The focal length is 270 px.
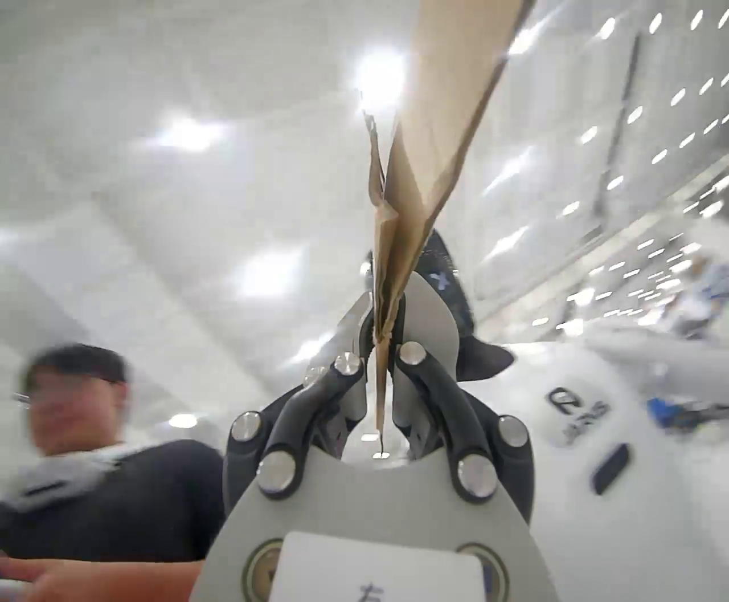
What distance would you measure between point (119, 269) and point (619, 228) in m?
8.465

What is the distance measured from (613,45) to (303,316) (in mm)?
6066

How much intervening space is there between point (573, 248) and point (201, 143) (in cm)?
627.1

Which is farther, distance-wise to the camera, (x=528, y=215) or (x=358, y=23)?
(x=528, y=215)

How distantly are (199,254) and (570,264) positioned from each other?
20.960ft

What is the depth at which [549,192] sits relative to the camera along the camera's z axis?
4.447 metres

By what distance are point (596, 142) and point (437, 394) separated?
5.908 m

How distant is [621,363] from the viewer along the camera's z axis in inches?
16.77

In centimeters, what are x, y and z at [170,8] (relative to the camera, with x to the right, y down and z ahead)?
(-210.6, -280.7, 240.5)

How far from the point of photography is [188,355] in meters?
4.202

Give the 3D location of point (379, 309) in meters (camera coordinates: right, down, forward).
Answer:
(0.002, 0.008, 0.099)

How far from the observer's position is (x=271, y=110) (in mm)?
3121

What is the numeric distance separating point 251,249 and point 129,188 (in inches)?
62.36

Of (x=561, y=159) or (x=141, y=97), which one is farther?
(x=561, y=159)

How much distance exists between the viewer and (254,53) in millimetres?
2824

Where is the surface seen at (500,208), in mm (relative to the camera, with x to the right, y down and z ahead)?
(1991, -1232, 4343)

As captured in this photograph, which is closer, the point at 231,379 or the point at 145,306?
the point at 145,306

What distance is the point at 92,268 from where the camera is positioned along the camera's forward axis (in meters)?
3.254

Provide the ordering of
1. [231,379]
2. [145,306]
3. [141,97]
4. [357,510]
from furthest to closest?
[231,379] > [145,306] > [141,97] > [357,510]

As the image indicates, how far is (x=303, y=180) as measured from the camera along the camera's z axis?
140.29 inches

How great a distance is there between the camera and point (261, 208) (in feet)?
11.772

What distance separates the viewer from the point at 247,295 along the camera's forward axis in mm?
4062

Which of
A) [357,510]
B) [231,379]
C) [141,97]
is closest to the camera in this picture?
[357,510]
